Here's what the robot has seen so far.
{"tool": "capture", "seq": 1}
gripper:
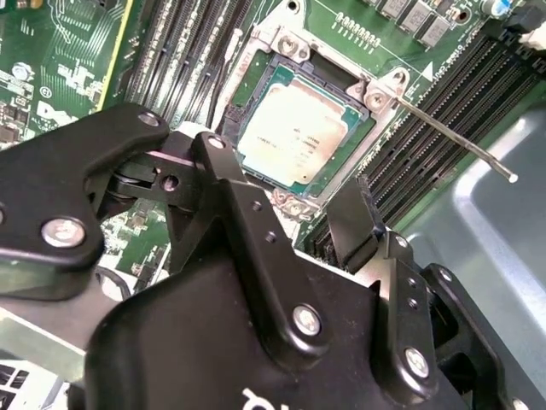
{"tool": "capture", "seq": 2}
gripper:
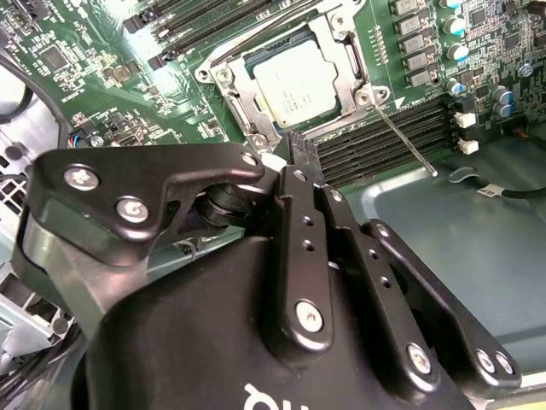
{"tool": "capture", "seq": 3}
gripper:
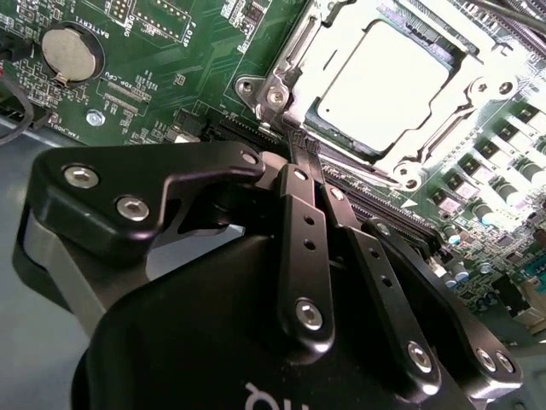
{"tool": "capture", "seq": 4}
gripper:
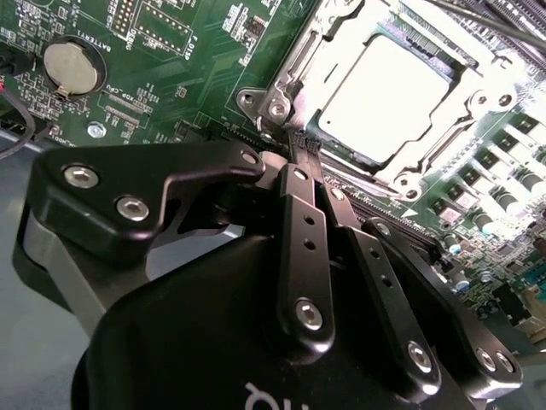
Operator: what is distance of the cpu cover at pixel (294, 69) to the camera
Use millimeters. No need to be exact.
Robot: 130
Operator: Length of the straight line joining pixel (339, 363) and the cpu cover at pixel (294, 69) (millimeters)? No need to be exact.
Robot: 104
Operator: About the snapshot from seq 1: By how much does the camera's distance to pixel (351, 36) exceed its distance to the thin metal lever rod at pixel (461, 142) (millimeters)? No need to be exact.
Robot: 26
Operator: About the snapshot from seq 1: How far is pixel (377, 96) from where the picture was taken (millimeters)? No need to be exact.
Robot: 149
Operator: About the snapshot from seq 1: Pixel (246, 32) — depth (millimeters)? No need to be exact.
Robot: 140
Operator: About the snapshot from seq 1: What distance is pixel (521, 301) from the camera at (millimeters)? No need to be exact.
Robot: 128
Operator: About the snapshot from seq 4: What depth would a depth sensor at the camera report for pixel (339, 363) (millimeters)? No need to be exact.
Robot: 72
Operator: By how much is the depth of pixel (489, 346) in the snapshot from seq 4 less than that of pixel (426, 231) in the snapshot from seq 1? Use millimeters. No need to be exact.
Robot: 94
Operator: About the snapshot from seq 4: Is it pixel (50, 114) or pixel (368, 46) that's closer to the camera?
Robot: pixel (368, 46)
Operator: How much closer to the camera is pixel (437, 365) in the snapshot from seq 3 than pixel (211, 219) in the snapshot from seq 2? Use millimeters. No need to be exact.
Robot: 38
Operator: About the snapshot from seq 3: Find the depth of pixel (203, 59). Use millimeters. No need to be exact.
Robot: 136
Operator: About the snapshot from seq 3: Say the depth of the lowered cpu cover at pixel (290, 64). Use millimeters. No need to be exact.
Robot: 131
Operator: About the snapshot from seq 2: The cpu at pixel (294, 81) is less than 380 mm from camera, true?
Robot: yes
